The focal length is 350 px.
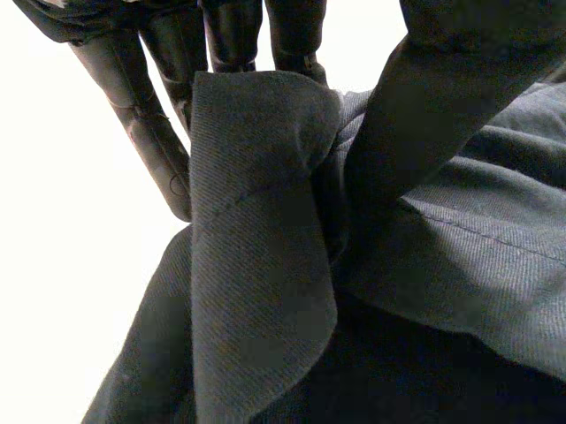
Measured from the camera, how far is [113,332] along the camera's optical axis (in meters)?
0.66

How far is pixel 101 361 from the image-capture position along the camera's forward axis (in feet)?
2.11

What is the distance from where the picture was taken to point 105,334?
25.81 inches

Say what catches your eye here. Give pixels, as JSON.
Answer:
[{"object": "garment", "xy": [256, 266]}]

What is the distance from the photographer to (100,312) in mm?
663

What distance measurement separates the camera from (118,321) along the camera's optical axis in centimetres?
66.8

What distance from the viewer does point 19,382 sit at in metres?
0.60

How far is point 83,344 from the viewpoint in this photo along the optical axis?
0.64 m

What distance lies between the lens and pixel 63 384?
2.014 ft

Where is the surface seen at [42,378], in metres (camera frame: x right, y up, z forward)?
(-0.426, -0.290, 0.608)
